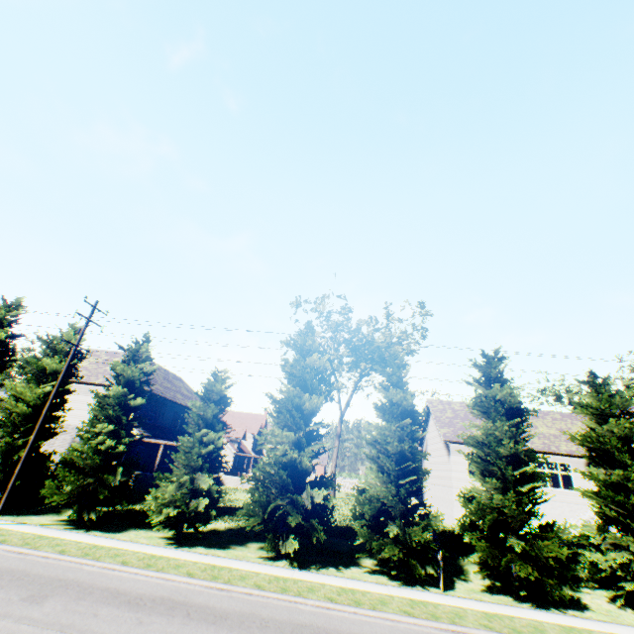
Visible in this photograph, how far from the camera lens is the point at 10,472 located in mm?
18391

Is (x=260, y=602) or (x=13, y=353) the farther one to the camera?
(x=13, y=353)

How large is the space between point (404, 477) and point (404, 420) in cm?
282

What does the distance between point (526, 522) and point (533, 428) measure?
15.9m

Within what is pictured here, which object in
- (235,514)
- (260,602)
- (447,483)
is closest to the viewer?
(260,602)

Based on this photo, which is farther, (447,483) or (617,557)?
(447,483)

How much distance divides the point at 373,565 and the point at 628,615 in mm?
10693

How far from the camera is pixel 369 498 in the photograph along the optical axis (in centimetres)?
1598

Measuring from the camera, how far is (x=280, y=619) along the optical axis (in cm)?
965

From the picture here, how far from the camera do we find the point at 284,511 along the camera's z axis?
49.5 feet

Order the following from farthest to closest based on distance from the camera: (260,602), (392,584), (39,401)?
(39,401), (392,584), (260,602)

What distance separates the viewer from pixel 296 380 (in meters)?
18.7

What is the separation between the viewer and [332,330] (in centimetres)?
3497

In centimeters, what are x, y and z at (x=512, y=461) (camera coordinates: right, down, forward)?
(1000, 737, 1620)

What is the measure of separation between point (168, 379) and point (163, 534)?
21.1 m

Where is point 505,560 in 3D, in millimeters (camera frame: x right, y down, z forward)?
(8227, 10603, 13820)

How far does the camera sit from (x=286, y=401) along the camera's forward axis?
1869 cm

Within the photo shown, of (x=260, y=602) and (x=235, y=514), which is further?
(x=235, y=514)

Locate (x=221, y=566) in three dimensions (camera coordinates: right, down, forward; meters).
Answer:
(-3.98, 10.38, 13.21)

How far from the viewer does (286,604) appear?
10.7 metres

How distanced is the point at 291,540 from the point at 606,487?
15.6m

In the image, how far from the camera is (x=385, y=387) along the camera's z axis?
17.7 meters

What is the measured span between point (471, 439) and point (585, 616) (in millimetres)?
7666
